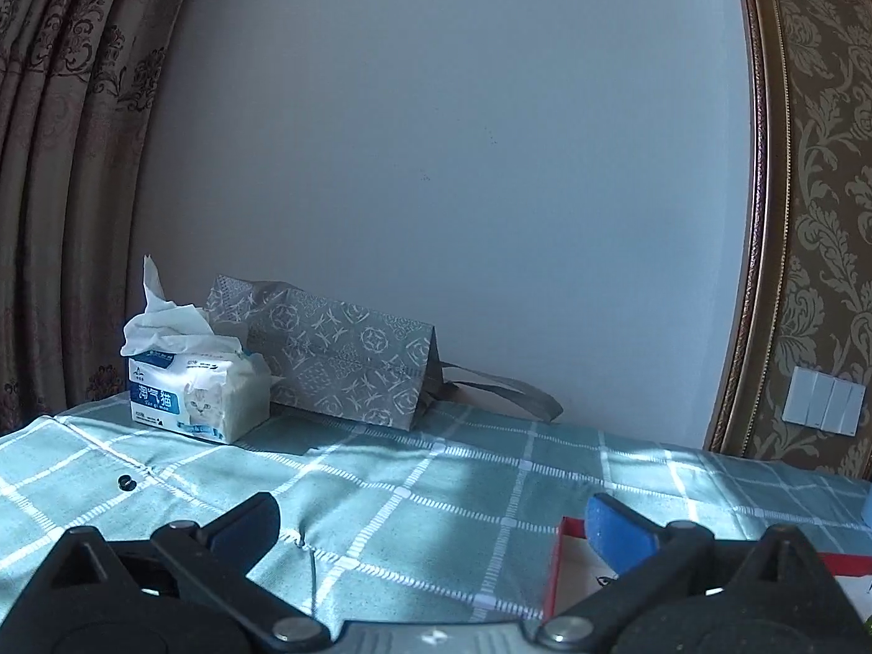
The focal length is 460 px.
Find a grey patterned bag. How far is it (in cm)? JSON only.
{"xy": [346, 361], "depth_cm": 50.2}
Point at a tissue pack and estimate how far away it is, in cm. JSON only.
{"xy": [211, 397], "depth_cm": 38.8}
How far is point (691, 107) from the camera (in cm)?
57.0
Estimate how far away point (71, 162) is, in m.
0.61
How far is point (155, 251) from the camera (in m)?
0.90
